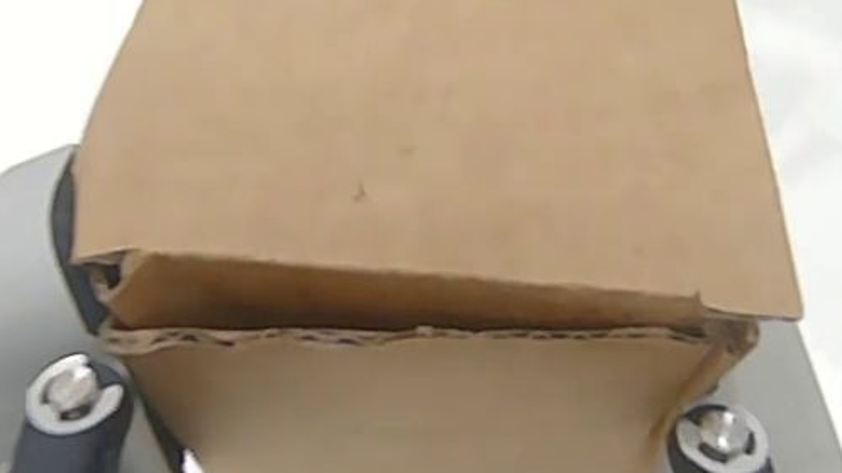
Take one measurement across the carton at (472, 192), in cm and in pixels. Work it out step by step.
Real size ≈ 8.1 cm
Edge pixels: (72, 178), (782, 204)
Apparent size = sqrt((782 - 72)^2 + (204 - 178)^2) = 710 px
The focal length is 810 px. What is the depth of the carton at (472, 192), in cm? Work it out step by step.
Distance = focal length * real size / apparent size = 810 * 8.1 / 710 = 9.2 cm
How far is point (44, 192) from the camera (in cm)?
10.2
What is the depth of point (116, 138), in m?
0.099
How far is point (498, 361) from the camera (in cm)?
9.0
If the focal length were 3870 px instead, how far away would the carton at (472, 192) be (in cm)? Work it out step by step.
Distance = focal length * real size / apparent size = 3870 * 8.1 / 710 = 44.2 cm
